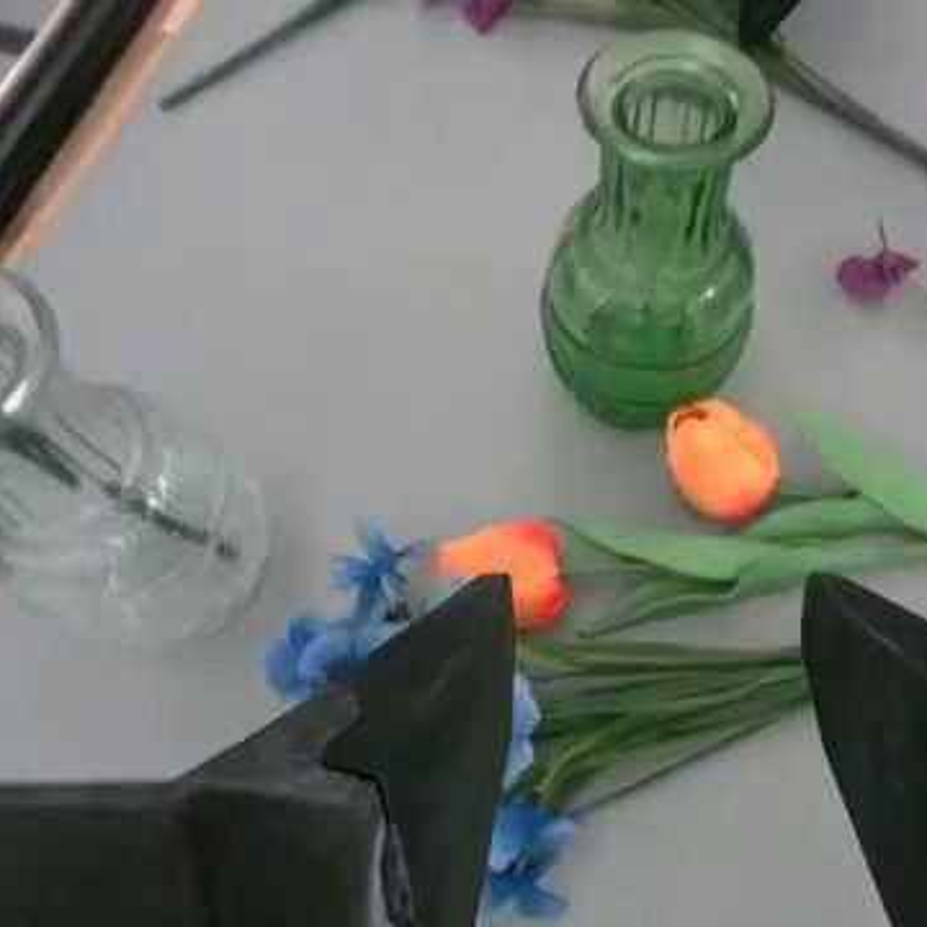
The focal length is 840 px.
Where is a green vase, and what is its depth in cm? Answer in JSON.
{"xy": [645, 297], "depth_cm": 24.7}
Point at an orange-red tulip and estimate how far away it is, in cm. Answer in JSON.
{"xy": [719, 446], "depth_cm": 28.0}
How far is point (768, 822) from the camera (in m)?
0.265
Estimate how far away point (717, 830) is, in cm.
26.4
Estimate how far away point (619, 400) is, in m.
0.279
